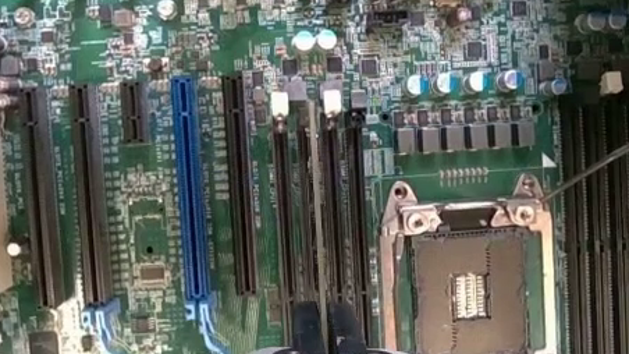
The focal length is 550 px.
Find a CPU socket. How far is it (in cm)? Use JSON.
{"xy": [468, 279], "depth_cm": 23.7}
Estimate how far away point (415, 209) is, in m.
0.231
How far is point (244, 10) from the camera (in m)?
0.230
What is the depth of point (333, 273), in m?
0.233
